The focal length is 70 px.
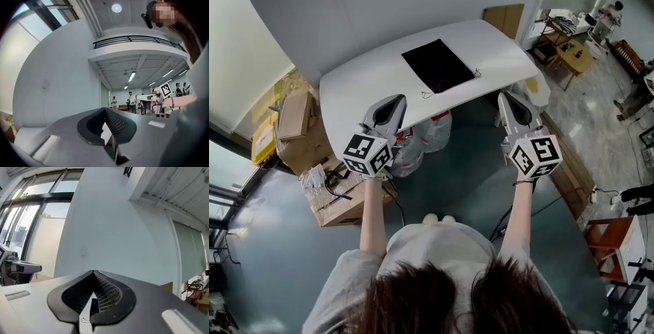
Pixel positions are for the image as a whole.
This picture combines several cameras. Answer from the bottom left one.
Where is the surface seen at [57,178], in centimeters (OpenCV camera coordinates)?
(-194.0, -299.0, 167.1)

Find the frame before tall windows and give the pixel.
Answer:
[34, 224]

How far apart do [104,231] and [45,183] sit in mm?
3488

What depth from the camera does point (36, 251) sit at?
3.979ft

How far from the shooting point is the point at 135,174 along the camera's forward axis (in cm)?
87.6

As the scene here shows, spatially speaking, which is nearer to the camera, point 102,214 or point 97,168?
point 102,214

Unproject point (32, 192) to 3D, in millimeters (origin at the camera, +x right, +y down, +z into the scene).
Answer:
(-2848, -2154, 1388)

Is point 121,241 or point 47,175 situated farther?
point 47,175

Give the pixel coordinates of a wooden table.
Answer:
(208, 299)

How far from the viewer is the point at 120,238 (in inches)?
46.40

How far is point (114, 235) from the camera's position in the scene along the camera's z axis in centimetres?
116.9

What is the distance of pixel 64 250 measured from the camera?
1.00 metres

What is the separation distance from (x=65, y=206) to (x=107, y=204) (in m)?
1.13

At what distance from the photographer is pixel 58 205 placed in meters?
1.46

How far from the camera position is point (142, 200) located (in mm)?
1391

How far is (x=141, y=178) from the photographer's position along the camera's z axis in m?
0.83

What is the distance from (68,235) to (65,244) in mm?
150

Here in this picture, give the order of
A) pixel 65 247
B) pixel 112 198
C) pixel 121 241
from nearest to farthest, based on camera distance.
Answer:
pixel 65 247
pixel 121 241
pixel 112 198

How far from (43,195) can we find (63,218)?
131.3 cm
